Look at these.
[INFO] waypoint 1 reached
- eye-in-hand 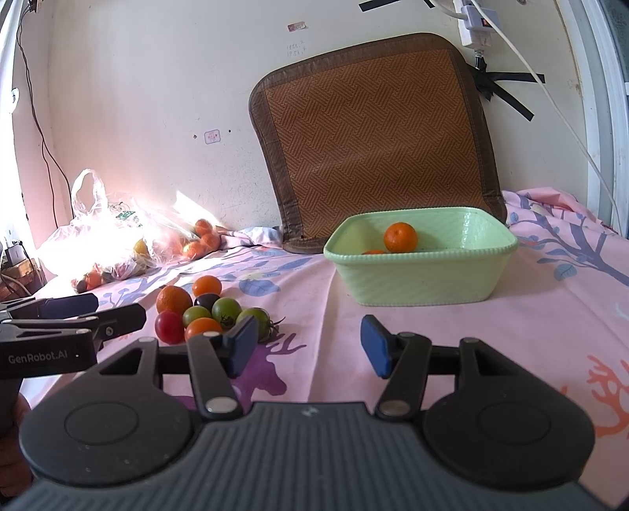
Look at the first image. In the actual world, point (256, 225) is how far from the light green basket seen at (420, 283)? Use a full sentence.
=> Point (256, 225) and the light green basket seen at (420, 283) are 39.8cm apart.
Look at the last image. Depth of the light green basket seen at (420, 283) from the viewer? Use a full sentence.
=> The distance from the camera to the light green basket seen at (420, 283) is 22.3cm.
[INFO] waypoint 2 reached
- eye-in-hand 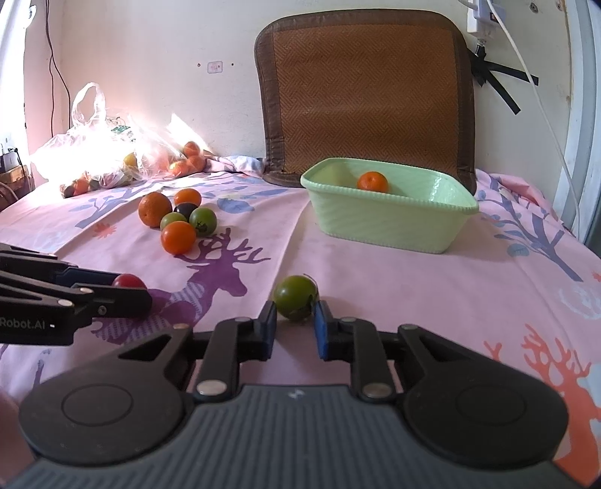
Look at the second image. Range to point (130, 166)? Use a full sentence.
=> The camera sees point (130, 166) at a depth of 45.5cm.
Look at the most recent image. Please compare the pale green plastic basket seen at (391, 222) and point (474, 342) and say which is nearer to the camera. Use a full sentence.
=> Measured from the camera, the closer of the pale green plastic basket seen at (391, 222) and point (474, 342) is point (474, 342).
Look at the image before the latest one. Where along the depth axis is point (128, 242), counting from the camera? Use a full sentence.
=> The estimated depth of point (128, 242) from the camera is 48.5cm.
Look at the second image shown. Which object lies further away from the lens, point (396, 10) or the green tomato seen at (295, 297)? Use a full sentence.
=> Between point (396, 10) and the green tomato seen at (295, 297), the greater distance from the camera belongs to point (396, 10).
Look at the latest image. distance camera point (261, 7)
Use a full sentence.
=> Looking through the camera, point (261, 7) is about 39.0cm away.
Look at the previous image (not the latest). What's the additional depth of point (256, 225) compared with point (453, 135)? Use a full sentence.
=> With point (453, 135) set to zero depth, point (256, 225) sits at 15.7cm.
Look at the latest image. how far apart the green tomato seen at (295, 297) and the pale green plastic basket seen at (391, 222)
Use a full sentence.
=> The estimated distance from the pale green plastic basket seen at (391, 222) to the green tomato seen at (295, 297) is 13.0cm.
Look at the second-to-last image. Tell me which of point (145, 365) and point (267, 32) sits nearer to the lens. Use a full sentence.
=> Depth-wise, of point (145, 365) and point (267, 32), the nearer is point (145, 365).
